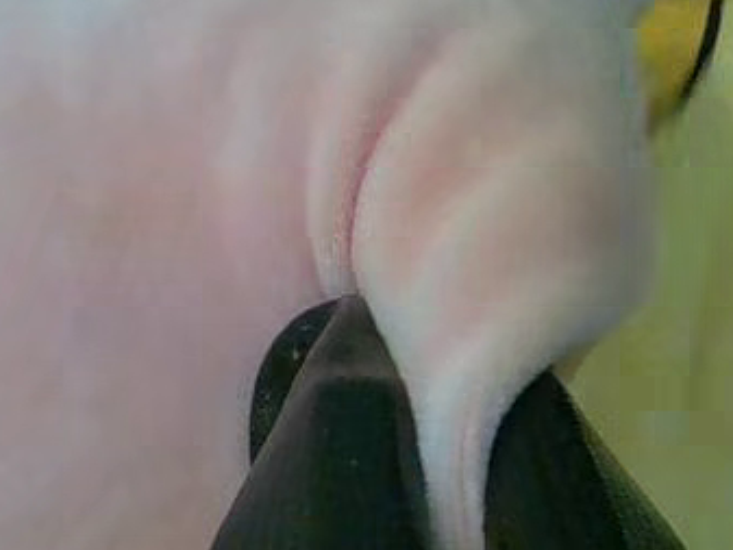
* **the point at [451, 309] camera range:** 7.4 cm
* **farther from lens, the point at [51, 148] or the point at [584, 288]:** the point at [51, 148]
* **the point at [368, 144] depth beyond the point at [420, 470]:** 3.7 cm
